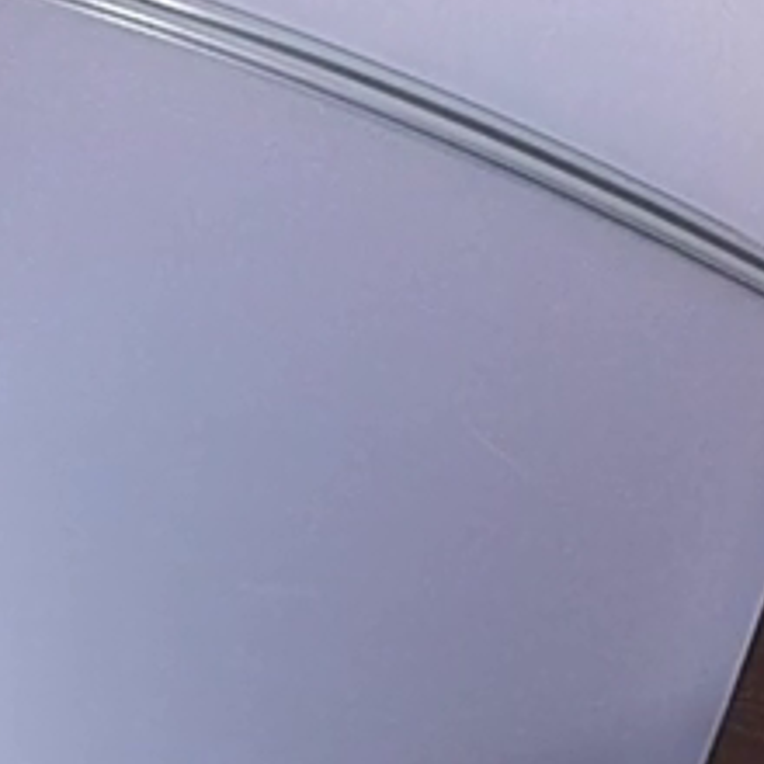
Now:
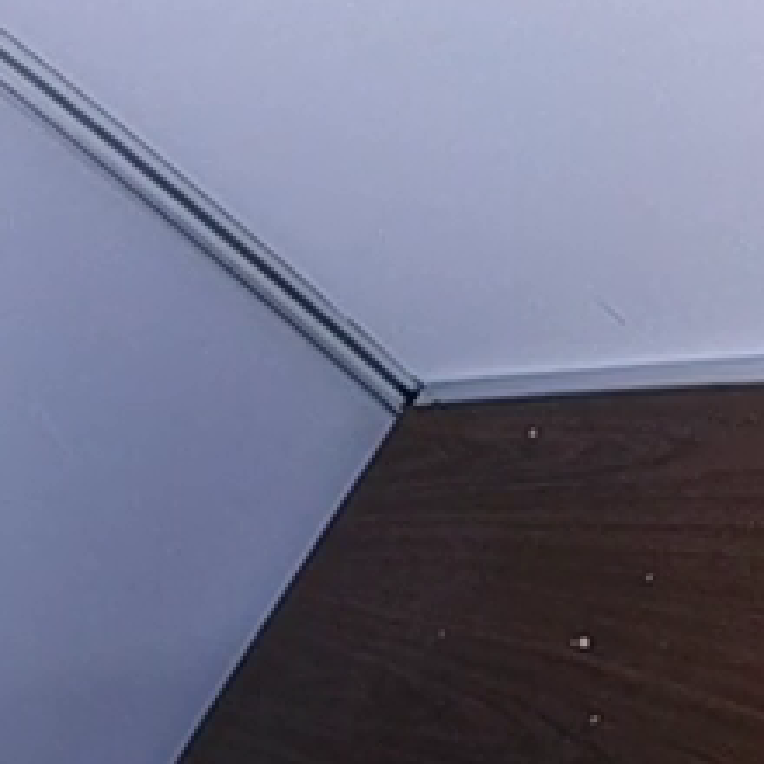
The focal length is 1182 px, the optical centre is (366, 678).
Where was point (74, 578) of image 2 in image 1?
[548, 596]
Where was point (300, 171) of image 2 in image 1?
[680, 97]
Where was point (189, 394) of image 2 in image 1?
[620, 368]
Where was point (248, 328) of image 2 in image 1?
[662, 281]
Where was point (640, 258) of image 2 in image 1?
out of view
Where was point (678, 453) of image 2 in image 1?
out of view
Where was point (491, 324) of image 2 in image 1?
out of view
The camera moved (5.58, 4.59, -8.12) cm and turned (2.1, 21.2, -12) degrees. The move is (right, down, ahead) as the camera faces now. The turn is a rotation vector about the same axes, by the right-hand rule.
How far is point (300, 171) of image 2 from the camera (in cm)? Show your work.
Match in image 1: (680, 97)
Lens distortion: too large to triangulate
Depth ≈ 76.0 cm
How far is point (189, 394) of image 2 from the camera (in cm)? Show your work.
Match in image 1: (620, 368)
Lens distortion: too large to triangulate
Depth ≈ 91.8 cm
